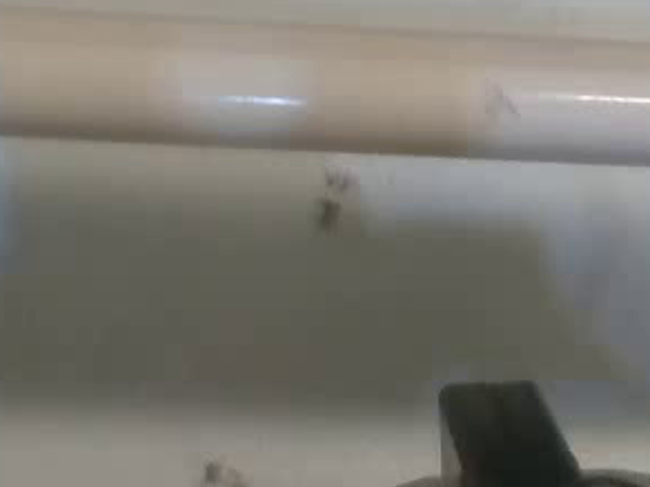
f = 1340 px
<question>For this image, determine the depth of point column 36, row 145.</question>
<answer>31.9 cm</answer>
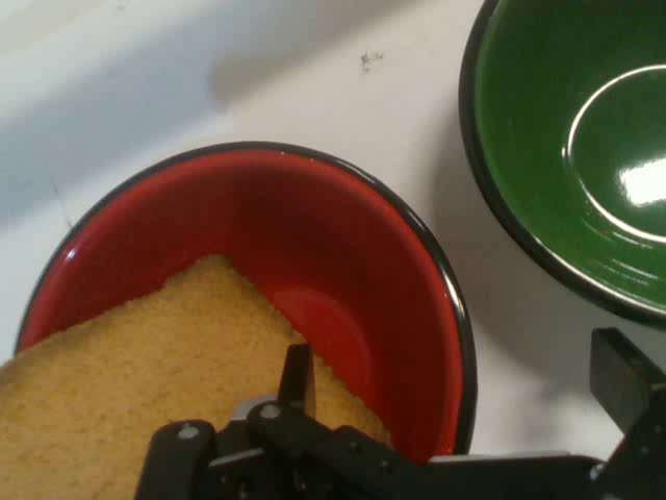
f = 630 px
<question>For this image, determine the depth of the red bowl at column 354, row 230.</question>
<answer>22.0 cm</answer>
